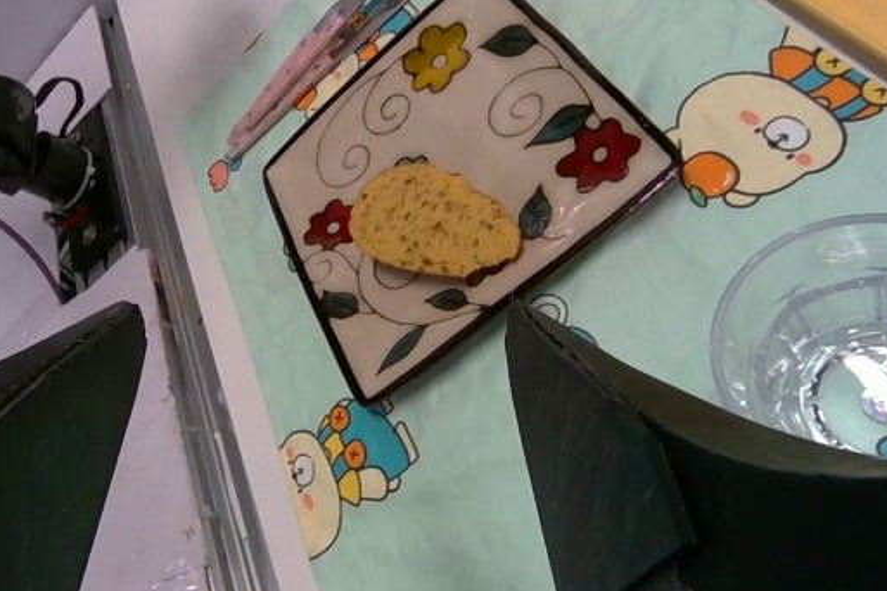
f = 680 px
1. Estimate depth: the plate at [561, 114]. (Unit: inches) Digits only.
15
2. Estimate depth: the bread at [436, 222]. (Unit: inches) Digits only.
15
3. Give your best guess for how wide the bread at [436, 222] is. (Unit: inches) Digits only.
2
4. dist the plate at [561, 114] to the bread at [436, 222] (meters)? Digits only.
0.09
